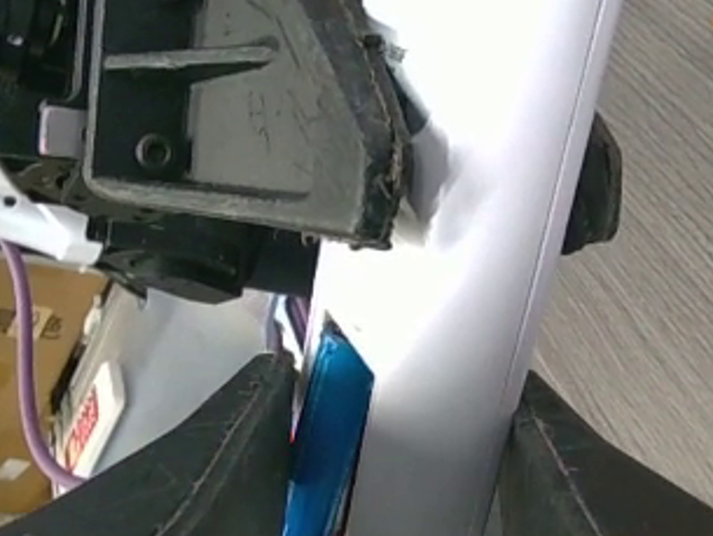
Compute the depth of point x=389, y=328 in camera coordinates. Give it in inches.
4.7
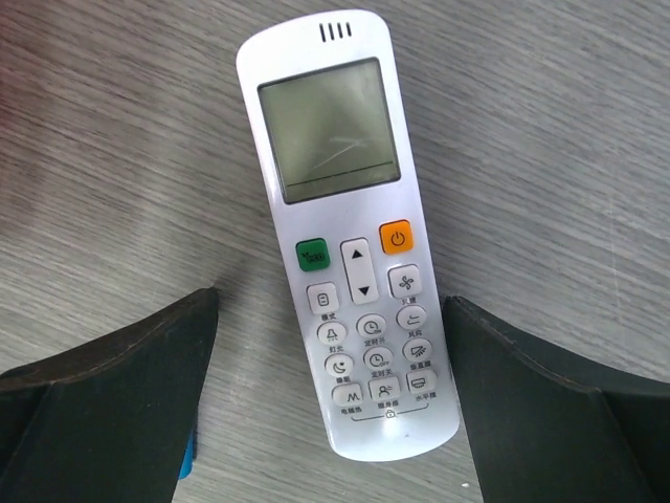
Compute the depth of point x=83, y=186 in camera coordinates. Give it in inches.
5.6
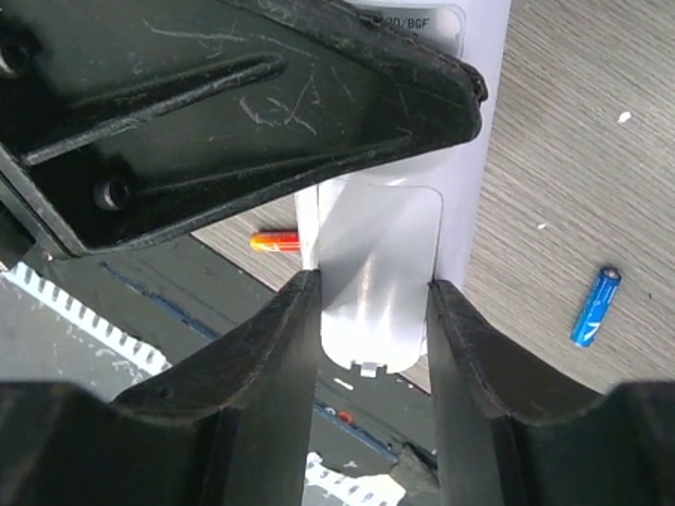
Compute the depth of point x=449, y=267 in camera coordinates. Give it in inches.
5.6
